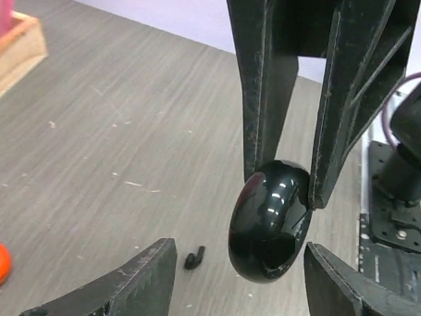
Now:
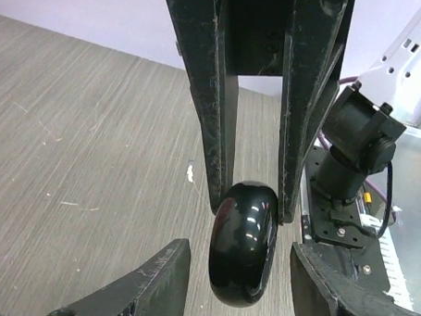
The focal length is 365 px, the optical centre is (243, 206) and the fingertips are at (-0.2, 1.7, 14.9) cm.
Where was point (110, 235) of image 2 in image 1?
[168, 217]
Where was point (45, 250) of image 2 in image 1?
[109, 226]
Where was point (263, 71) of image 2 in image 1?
[324, 54]
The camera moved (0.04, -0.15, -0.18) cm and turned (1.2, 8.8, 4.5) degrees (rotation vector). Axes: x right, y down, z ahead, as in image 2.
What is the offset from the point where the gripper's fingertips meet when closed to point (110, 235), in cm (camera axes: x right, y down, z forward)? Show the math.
Match in image 1: (168, 217)
Lens distortion: small
Without the rotation = (168, 217) rotated by (-1.2, -8.8, -4.5) degrees = (109, 234)
Disparity in x = 109 − 110 = -1 px, too small to triangulate
Depth by eye ≈ 37.0 cm
Right of the camera = (x − centre x) × depth ÷ focal length = (110 − 243) × 37.0 ÷ 365 = -13.5 cm
Down from the camera = (y − centre y) × depth ÷ focal length = (235 − 206) × 37.0 ÷ 365 = 2.9 cm
Offset = (right, down, depth) − fingertips = (-13.5, 2.9, 37.0) − (-0.2, 1.7, 14.9) = (-13.3, 1.2, 22.1) cm
Between the fingers? no
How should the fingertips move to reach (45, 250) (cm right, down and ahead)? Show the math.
Match in image 1: (109, 226)
Lens distortion: small
Without the rotation = (109, 226) rotated by (-1.2, -8.8, -4.5) degrees = (43, 249)
Disparity in x = 43 − 45 = -2 px, too small to triangulate
Depth by eye ≈ 33.9 cm
Right of the camera ≈ -18.6 cm
Down from the camera ≈ 4.2 cm
Offset = (right, down, depth) − fingertips = (-18.6, 4.2, 33.9) − (-0.2, 1.7, 14.9) = (-18.4, 2.5, 19.0) cm
Between the fingers? no
